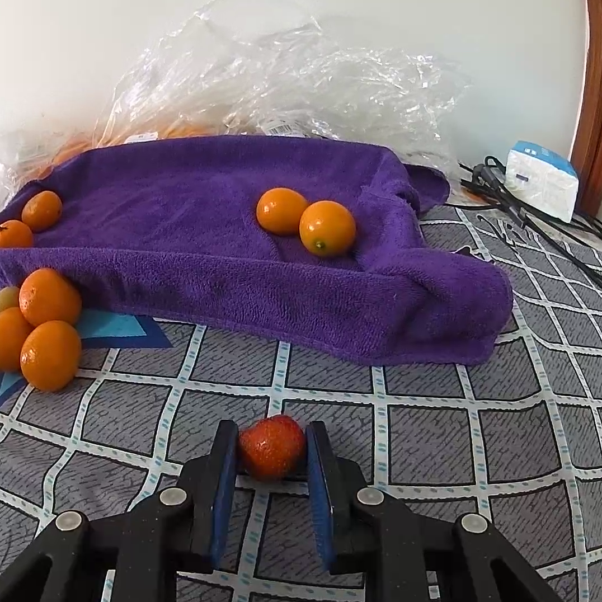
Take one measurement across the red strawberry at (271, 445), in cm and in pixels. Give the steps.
Actual span ≈ 2.1 cm
Endpoints: (263, 418), (282, 479)
Span in pixels = √((282 − 263)² + (479 − 418)²) = 64 px
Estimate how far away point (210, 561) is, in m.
0.061
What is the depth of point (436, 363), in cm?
14.6
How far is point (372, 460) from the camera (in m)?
0.118
